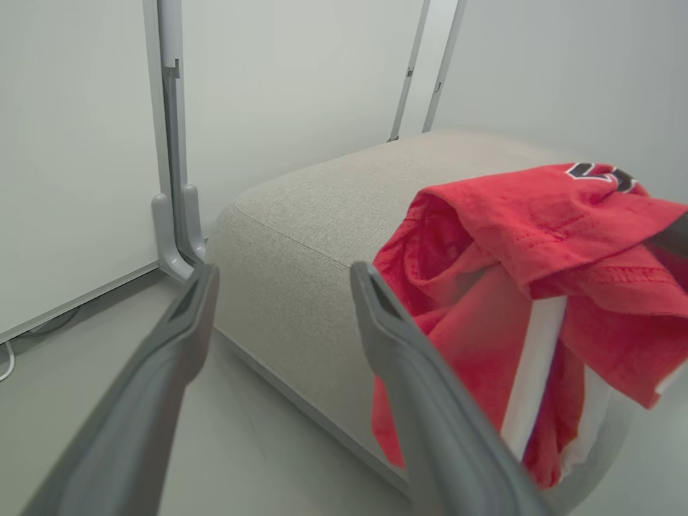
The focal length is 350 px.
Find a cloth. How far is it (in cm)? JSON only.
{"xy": [524, 272], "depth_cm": 13.5}
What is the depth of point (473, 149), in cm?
80.0
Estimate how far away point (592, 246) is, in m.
0.132
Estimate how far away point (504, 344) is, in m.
0.162
